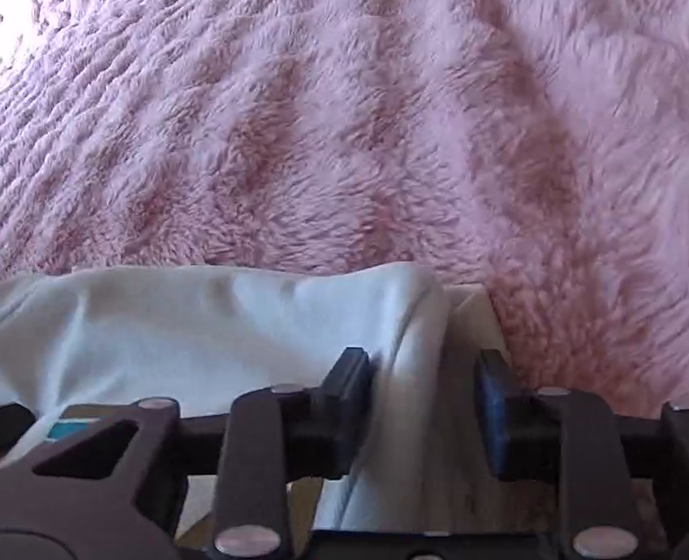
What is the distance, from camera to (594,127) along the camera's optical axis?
179mm

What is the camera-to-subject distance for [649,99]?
169 mm

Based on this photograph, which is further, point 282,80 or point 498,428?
point 282,80

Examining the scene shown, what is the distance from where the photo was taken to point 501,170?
189mm

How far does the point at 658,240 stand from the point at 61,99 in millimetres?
726

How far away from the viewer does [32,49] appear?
4.190ft

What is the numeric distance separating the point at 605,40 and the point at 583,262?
0.112 meters

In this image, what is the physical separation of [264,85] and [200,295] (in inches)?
7.55

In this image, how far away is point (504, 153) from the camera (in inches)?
7.62

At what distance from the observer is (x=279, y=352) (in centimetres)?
16.2

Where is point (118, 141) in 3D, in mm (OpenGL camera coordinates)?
(-157, 91, -387)

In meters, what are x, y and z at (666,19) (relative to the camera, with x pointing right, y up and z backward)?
(0.122, 0.100, -0.193)

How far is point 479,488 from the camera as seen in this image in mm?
114

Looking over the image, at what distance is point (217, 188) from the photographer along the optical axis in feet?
0.922

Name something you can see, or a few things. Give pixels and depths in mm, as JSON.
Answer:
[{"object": "garment", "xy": [198, 336], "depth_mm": 179}, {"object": "pink fluffy blanket", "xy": [587, 67], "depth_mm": 200}]

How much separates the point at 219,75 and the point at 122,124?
0.080 meters

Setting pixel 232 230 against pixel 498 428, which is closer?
pixel 498 428

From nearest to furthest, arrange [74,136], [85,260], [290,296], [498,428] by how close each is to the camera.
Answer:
1. [498,428]
2. [290,296]
3. [85,260]
4. [74,136]
